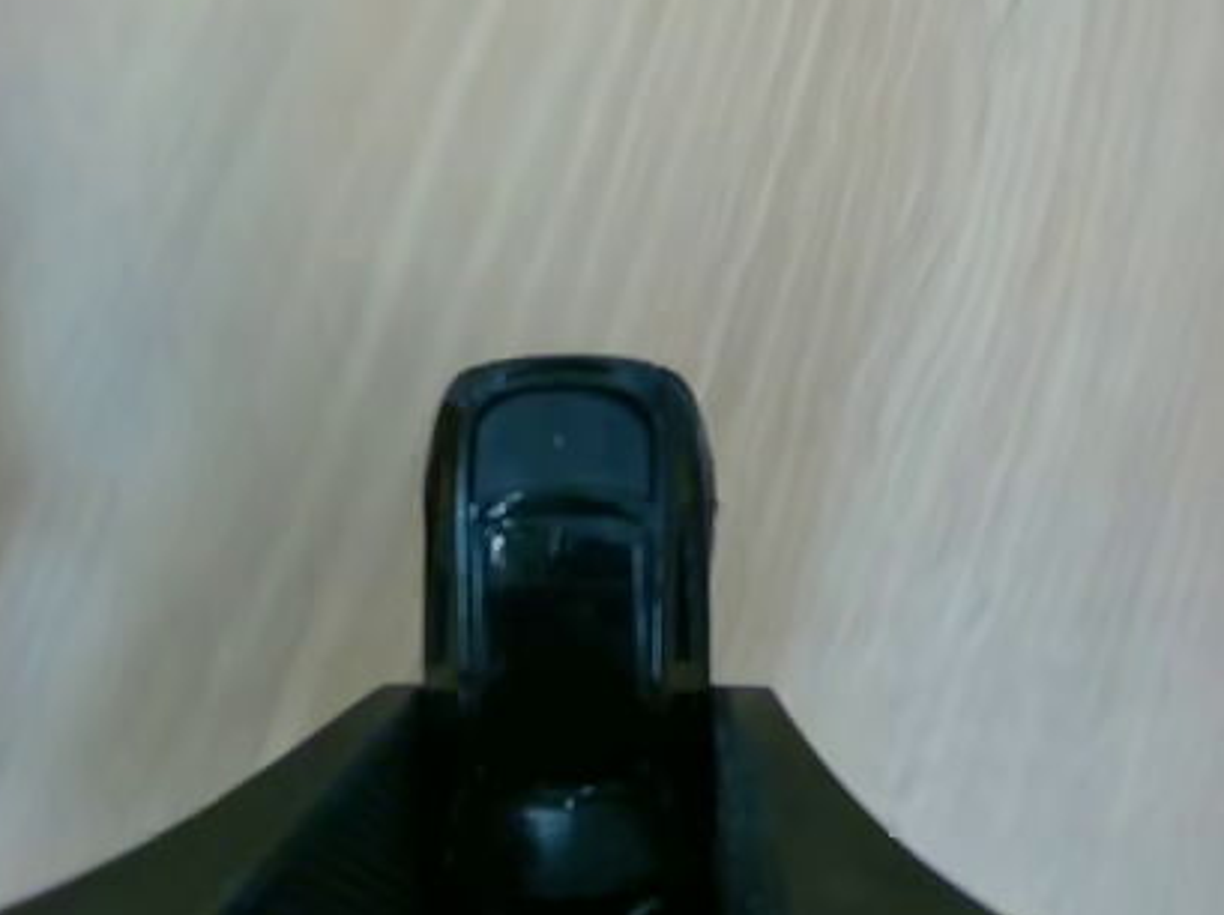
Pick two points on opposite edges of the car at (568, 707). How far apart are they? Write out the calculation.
True size ≈ 2.7 cm
Edge pixels: (429, 706), (707, 708)
Size in pixels = √((707 - 429)² + (708 - 706)²) = 278 px
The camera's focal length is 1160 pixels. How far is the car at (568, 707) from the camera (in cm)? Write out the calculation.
Distance from the camera = focal length × true size / size in pixels = 1160 × 2.7 / 278 = 11.3 cm
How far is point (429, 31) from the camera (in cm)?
19.2
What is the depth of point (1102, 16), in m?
0.209
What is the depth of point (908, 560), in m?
0.187
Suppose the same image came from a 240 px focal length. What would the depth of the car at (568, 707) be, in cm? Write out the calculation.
Distance from the camera = focal length × true size / size in pixels = 240 × 2.7 / 278 = 2.3 cm
